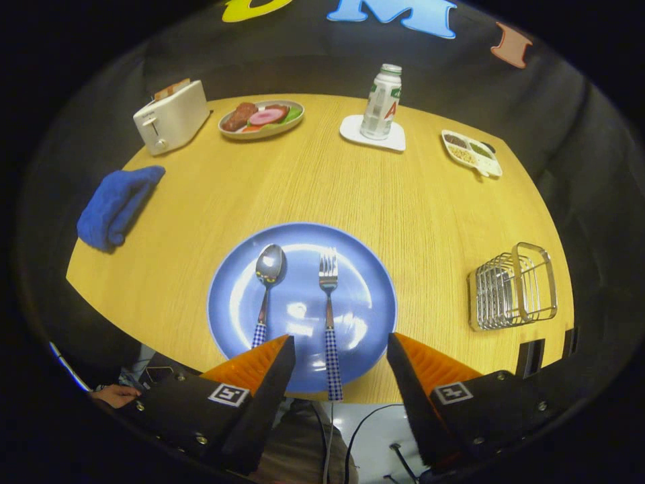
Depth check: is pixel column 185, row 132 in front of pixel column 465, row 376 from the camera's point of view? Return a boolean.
false
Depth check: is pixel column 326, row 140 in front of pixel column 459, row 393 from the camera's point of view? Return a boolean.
false
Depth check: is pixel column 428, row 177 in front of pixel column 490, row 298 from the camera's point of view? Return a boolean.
false
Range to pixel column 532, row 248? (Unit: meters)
approximately 0.183 m
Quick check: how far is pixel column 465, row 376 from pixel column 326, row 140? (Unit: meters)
approximately 0.473 m
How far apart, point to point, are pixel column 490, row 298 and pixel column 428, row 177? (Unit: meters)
approximately 0.275 m
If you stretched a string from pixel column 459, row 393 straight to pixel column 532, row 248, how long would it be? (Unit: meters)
approximately 0.255 m
